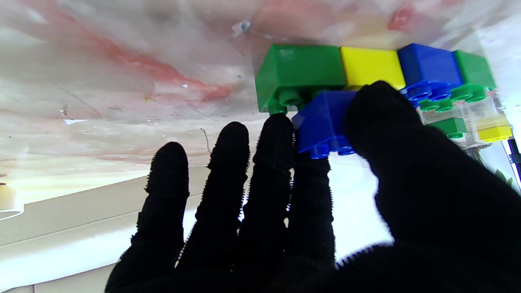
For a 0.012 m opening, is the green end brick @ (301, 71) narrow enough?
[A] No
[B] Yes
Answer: [A] No
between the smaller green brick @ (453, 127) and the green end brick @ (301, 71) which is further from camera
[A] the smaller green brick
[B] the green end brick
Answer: [A] the smaller green brick
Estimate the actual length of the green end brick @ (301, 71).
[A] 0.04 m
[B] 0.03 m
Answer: [A] 0.04 m
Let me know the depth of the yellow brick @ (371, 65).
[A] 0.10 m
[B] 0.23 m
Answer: [A] 0.10 m
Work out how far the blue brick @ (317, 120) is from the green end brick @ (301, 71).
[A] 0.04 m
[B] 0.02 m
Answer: [B] 0.02 m
